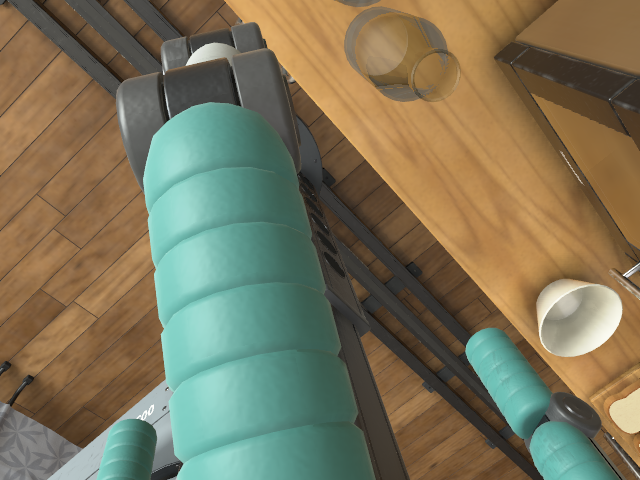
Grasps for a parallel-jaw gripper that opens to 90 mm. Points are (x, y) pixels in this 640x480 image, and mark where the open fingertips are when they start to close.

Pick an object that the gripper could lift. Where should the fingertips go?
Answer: [[533, 283], [560, 302]]

